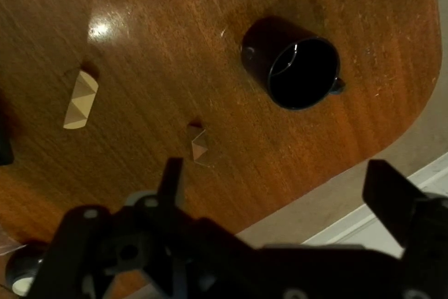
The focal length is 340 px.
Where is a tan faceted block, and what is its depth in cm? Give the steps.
Location: (81, 100)
Endpoints: (71, 98), (91, 105)
Span in pixels = sqrt((91 - 71)^2 + (105 - 98)^2) = 21 px
Real span: about 2.3 cm
Distance from the camera = focal length * real span / span in pixels = 340 * 2.3 / 21 = 37.2 cm
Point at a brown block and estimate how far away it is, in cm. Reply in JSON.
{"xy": [200, 147], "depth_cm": 45.9}
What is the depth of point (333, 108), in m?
0.505
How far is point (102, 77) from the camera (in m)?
0.397
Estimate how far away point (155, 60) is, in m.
0.403
